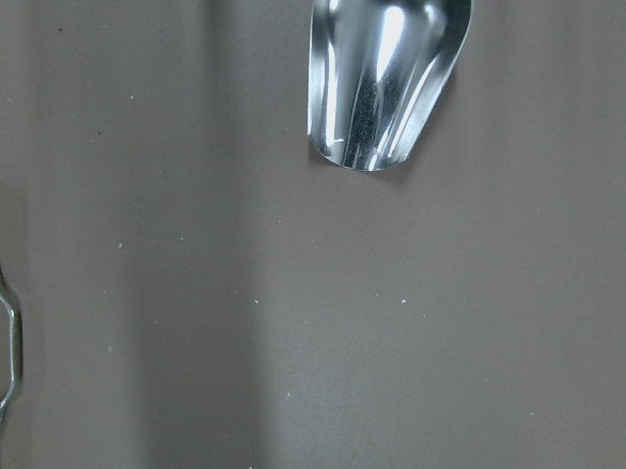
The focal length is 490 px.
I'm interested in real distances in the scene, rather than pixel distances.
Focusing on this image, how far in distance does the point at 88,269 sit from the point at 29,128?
4.18 inches

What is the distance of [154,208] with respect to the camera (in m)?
0.345

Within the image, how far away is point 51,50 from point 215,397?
0.877 ft

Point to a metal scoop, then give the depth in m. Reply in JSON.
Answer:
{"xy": [388, 65], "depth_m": 0.315}

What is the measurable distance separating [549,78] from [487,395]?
224mm

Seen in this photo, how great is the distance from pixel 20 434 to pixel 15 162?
193 mm

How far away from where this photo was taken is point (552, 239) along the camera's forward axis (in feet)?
1.117

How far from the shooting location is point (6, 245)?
34.8cm

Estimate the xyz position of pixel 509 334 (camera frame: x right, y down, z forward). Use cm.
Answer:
(13.7, 7.0, 34.4)

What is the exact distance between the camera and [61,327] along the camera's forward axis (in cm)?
35.0

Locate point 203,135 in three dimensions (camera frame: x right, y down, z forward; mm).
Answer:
(-76, -69, 342)

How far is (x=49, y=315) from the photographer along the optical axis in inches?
13.77

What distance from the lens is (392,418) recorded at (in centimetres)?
34.9

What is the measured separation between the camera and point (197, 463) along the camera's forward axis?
353 millimetres

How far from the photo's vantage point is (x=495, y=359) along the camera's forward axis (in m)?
0.345
